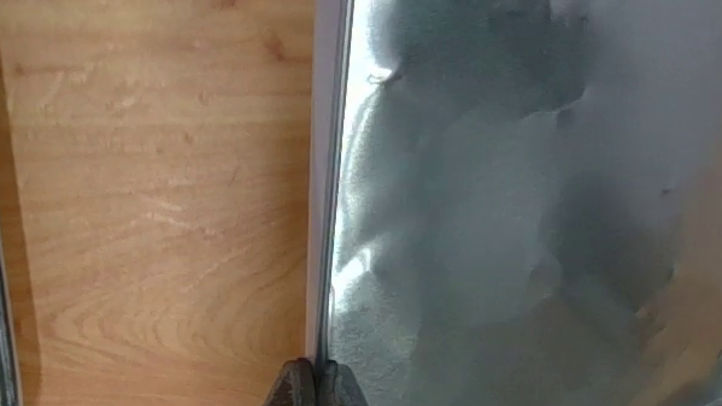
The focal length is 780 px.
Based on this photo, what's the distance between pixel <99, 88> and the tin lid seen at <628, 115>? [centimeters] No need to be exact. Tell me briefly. The distance is about 15 cm.
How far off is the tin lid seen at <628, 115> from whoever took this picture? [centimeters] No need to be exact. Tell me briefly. Around 19 cm.
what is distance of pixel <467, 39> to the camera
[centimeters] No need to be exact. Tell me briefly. Close to 16 cm.
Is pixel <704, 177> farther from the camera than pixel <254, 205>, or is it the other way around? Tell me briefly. Pixel <254, 205> is further away.
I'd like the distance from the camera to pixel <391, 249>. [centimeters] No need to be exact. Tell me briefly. 16 cm, roughly.
